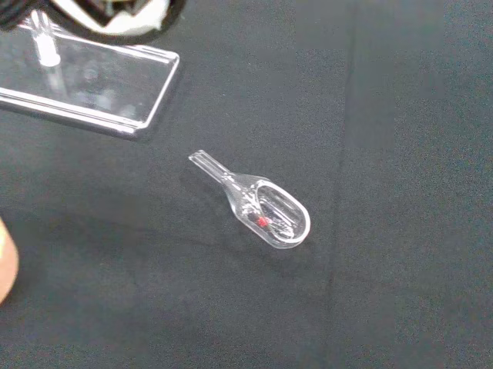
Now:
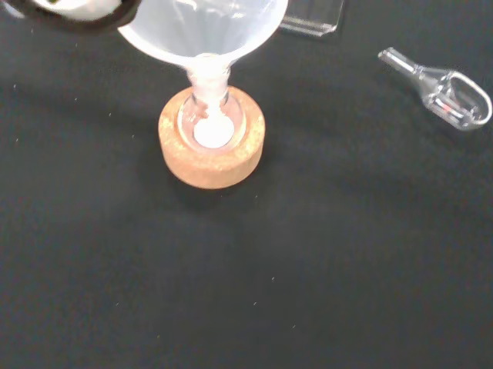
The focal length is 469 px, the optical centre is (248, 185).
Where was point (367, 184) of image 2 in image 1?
[146, 324]
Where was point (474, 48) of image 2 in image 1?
[308, 149]
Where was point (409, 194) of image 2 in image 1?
[198, 336]
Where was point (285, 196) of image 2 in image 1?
[28, 345]
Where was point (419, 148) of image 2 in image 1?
[222, 272]
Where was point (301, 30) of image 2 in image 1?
[108, 126]
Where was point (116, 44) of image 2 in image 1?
out of view
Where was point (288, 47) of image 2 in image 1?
[87, 145]
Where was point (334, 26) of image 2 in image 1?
[146, 123]
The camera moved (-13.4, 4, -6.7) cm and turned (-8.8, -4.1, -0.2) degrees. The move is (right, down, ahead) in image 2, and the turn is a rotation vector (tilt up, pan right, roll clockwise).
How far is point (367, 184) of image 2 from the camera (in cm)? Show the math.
Same point in image 1: (146, 324)
Lens distortion: small
With the camera's turn undone = (146, 324) rotated by (8.8, 4.1, 0.2) degrees = (183, 247)
Shift in x = 183 - 367 = -184 px
Pixels from centre = 183 - 248 = -65 px
Depth = (focal length * move right - pixels from centre * move ahead) / shift = (469 * (-13.4) - (-65) * (-6.7)) / (-184) = (-6284.6 - 435.5) / (-184) = -6720.1 / (-184) = 36.5 cm
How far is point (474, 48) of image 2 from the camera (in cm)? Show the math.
Same point in image 1: (308, 149)
Lens distortion: small
With the camera's turn undone = (308, 149) rotated by (8.8, 4.1, 0.2) degrees = (345, 74)
Shift in x = 345 - 474 = -129 px
Pixels from centre = 345 - 248 = 97 px
Depth = (focal length * move right - pixels from centre * move ahead) / shift = (469 * (-13.4) - 97 * (-6.7)) / (-129) = (-6284.6 - (-649.9)) / (-129) = -5634.7 / (-129) = 43.7 cm
